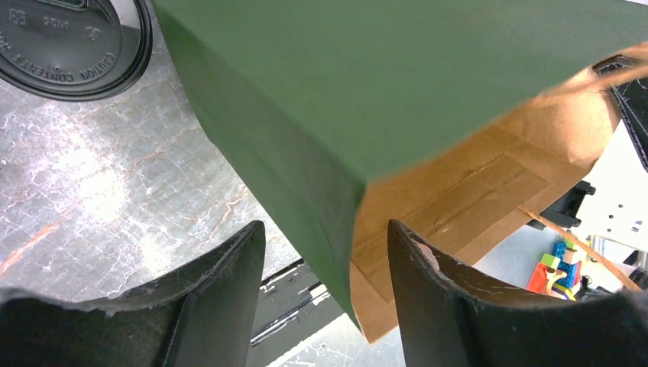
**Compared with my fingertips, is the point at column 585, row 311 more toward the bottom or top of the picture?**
bottom

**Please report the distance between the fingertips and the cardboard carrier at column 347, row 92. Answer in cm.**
5.9 cm

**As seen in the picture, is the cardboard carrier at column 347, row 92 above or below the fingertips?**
above

